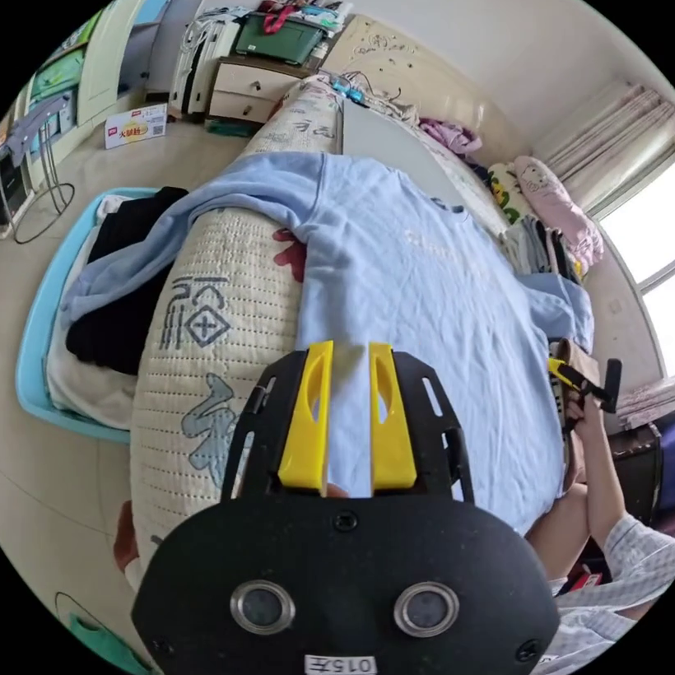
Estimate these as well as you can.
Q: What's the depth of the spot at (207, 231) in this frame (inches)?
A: ~7.9 in
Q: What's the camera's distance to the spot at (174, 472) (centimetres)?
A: ~10.9 cm
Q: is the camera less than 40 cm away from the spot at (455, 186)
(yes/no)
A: no
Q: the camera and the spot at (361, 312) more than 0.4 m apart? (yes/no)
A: no
